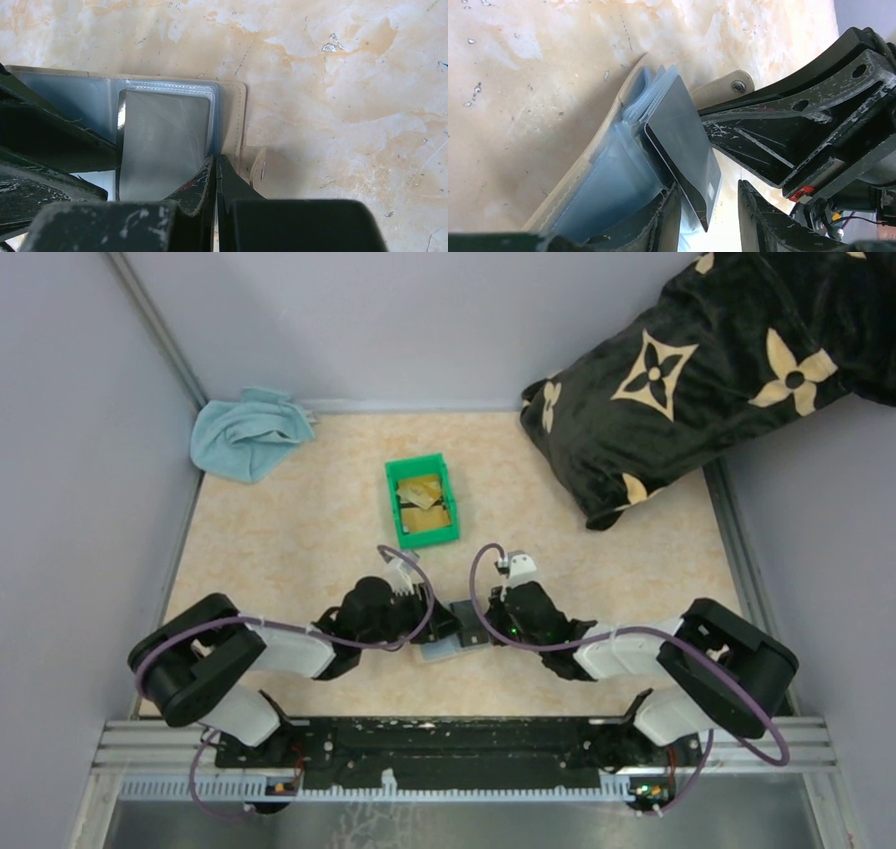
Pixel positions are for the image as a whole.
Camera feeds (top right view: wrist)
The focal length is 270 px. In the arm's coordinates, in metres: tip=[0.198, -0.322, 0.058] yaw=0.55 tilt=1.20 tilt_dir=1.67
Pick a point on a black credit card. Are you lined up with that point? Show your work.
Black credit card: at (684, 151)
Where the gripper would land, going straight down: (692, 186)
Error right in the image ≈ -0.008 m
Error up in the image ≈ 0.019 m
Image right, in the arm's axes = (cos(yaw), sin(yaw)) = (cos(0.55), sin(0.55)) = (0.853, 0.523)
Image up, in the arm's axes = (-sin(yaw), cos(yaw)) = (-0.523, 0.853)
Move = error right · image right + error up · image up = -0.008 · (0.853, 0.523) + 0.019 · (-0.523, 0.853) = (-0.017, 0.012) m
Goal = tip + move = (0.198, -0.322) + (-0.017, 0.012) = (0.181, -0.310) m
Distance to move = √((-0.017)² + 0.012²) = 0.021 m
Lined up (within 0.02 m)? 0.021 ≥ 0.02, so no
